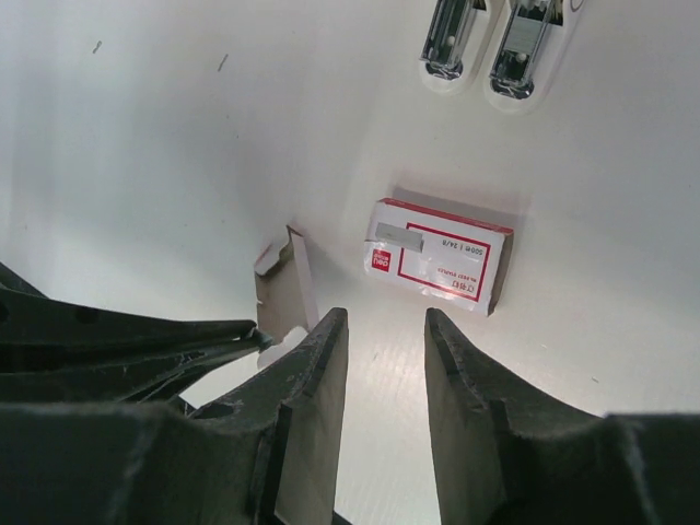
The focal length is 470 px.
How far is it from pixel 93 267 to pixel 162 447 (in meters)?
0.422

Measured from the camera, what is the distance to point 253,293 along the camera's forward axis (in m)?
0.304

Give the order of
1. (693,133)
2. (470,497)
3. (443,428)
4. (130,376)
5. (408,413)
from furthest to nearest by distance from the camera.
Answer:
(408,413) → (130,376) → (693,133) → (443,428) → (470,497)

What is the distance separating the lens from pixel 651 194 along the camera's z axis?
17.4 cm

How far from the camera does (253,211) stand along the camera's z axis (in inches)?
11.78

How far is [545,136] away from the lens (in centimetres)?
19.6

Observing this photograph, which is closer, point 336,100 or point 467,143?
point 467,143

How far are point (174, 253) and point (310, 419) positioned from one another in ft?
0.980

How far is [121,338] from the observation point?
201 millimetres

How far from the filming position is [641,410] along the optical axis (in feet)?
0.594

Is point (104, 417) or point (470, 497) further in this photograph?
point (470, 497)

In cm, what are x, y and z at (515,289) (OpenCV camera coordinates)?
(7.6, 1.2, 20.8)

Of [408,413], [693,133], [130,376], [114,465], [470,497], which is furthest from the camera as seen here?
[408,413]

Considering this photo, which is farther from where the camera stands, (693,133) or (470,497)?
(693,133)

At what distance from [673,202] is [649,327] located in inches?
1.97

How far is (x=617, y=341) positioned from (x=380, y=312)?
0.115 m

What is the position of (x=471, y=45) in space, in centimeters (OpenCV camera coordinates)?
(5.5, -9.8, 20.7)

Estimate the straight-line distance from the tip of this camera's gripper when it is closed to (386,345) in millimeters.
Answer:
104

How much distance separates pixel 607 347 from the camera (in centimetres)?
18.7

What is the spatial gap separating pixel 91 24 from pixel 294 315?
12.14 inches

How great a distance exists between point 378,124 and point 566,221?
107 millimetres

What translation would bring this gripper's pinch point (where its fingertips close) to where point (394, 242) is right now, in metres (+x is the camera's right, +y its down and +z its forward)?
(0.010, -0.027, 0.078)

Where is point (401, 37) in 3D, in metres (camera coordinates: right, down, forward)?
(0.026, -0.113, 0.233)

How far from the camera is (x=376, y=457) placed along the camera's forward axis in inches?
10.13

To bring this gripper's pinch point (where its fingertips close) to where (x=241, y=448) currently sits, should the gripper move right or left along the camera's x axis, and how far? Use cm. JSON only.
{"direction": "left", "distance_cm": 2.2}

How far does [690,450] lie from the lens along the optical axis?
0.031m

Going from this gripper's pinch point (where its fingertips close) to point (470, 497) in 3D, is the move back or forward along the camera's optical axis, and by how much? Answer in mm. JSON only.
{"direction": "back", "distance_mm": 86}
